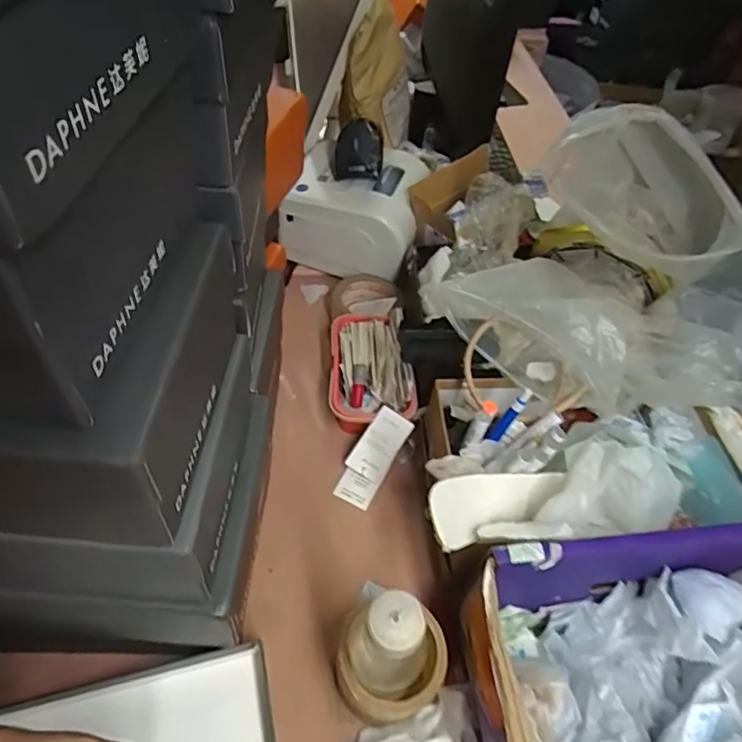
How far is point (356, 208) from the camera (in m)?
0.794
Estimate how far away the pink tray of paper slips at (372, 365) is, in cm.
70.4
